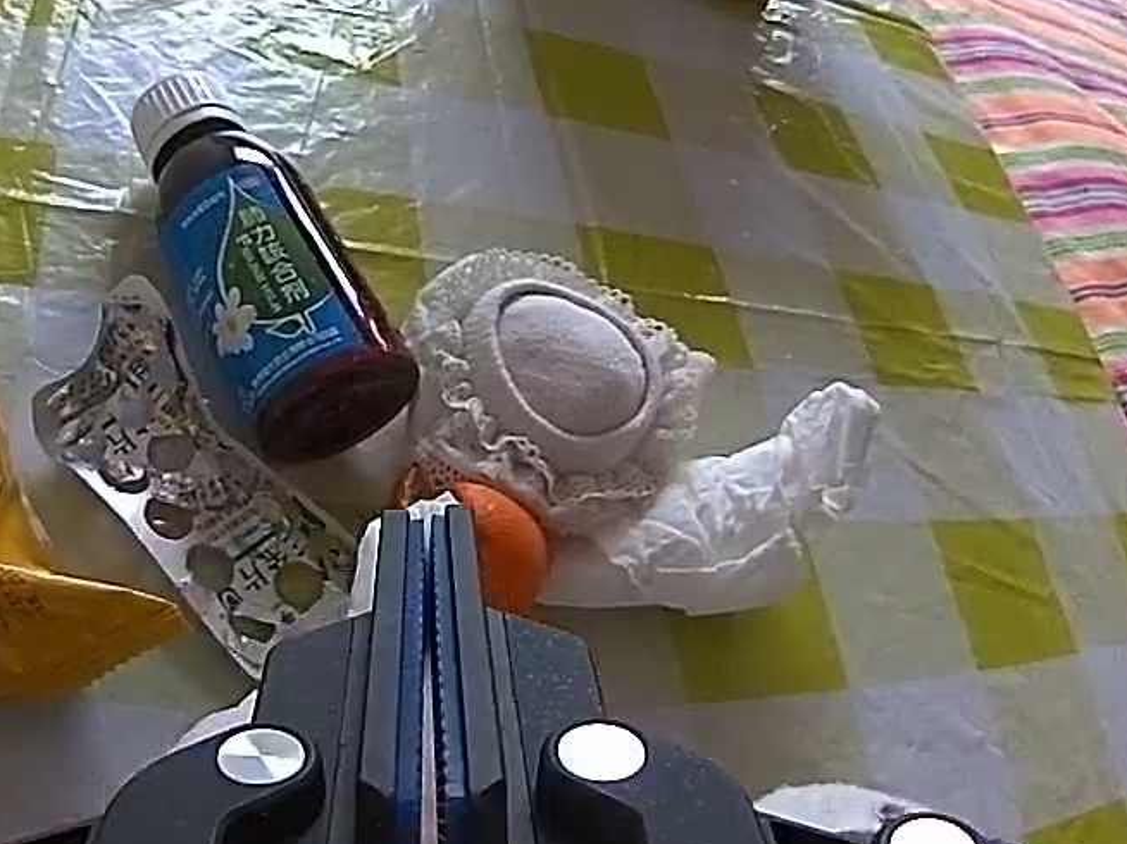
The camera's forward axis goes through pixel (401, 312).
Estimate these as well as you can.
Determine the 3D coordinates of the dark bottle in the camera frame, defined as x right, y down, z forward, and express them in inches. -0.8, 0.7, 9.3
